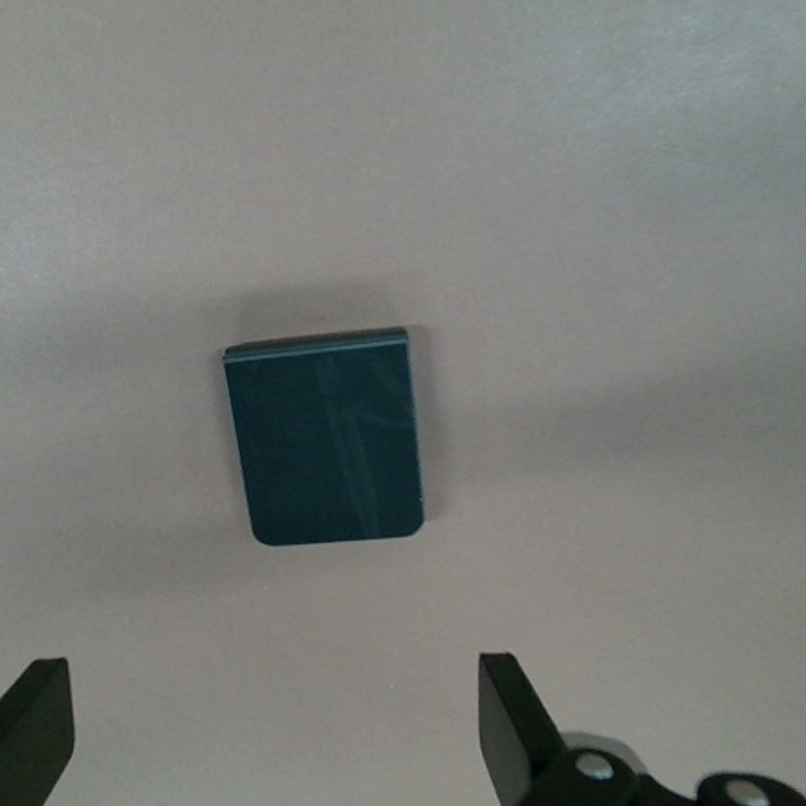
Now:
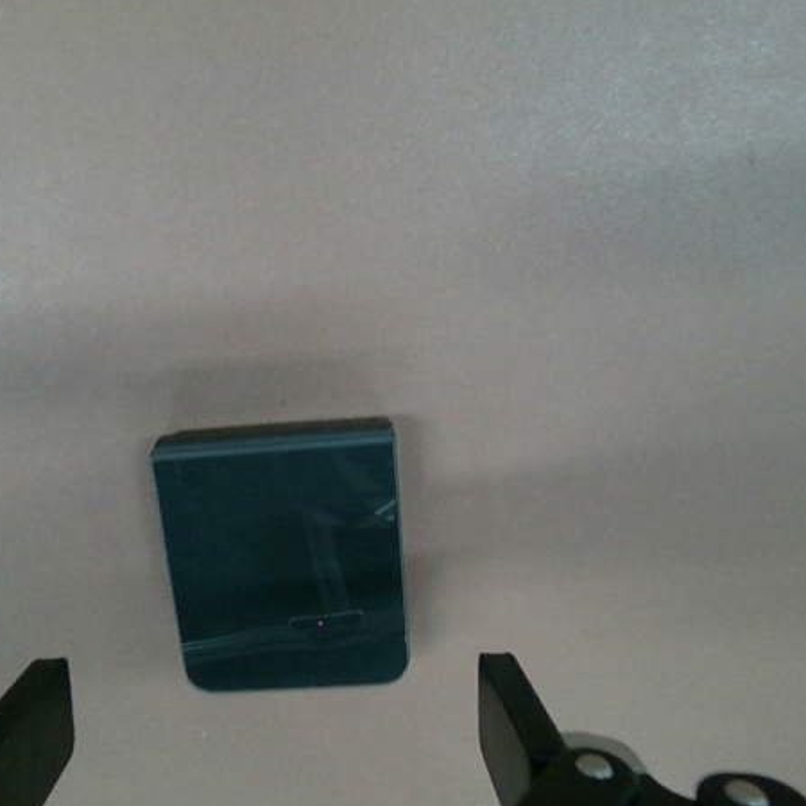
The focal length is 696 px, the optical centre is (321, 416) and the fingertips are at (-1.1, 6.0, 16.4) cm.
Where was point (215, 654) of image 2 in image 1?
[273, 515]
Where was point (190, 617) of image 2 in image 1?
[255, 486]
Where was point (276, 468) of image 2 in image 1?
[317, 367]
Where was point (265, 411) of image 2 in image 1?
[307, 325]
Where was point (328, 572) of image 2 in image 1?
[357, 449]
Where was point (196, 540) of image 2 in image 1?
[257, 425]
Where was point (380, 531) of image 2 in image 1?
[397, 417]
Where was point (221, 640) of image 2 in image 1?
[277, 505]
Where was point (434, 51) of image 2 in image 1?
[433, 36]
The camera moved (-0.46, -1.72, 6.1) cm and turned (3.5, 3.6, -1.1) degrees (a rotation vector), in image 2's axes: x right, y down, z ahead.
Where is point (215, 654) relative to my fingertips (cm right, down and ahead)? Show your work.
Match in image 1: (273, 515)
Lens distortion: small
With the camera's turn undone = (273, 515) rotated by (-3.5, -3.6, 1.1) degrees = (226, 558)
Shift in y = 558 - 654 = -96 px
Pixels from centre = 558 - 416 = 142 px
Depth = (focal length * move down - pixels from centre * move ahead) / shift = (696 * (-1.72) - 142 * 6.1) / (-96) = (-1197.12 - 866.2) / (-96) = -2063.32 / (-96) = 21.5 cm
Right of the camera = (x - centre x) * depth / focal length = (215 - 321) * 21.5 / 696 = -3.3 cm
Down from the camera = (y - centre y) * depth / focal length = (654 - 416) * 21.5 / 696 = 7.4 cm
Offset = (right, down, depth) - fingertips = (-3.3, 7.4, 21.5) - (-1.1, 6.0, 16.4) = (-2.2, 1.4, 5.1) cm
Between the fingers? no
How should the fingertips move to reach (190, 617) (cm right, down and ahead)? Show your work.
Match in image 1: (255, 486)
Lens distortion: small
With the camera's turn undone = (255, 486) rotated by (-3.5, -3.6, 1.1) degrees = (208, 528)
Shift in y = 528 - 617 = -89 px
Pixels from centre = 528 - 416 = 112 px
Depth = (focal length * move down - pixels from centre * move ahead) / shift = (696 * (-1.72) - 112 * 6.1) / (-89) = (-1197.12 - 683.2) / (-89) = -1880.32 / (-89) = 21.1 cm
Right of the camera = (x - centre x) * depth / focal length = (190 - 321) * 21.1 / 696 = -4.0 cm
Down from the camera = (y - centre y) * depth / focal length = (617 - 416) * 21.1 / 696 = 6.1 cm
Offset = (right, down, depth) - fingertips = (-4.0, 6.1, 21.1) - (-1.1, 6.0, 16.4) = (-2.9, 0.1, 4.7) cm
Between the fingers? no
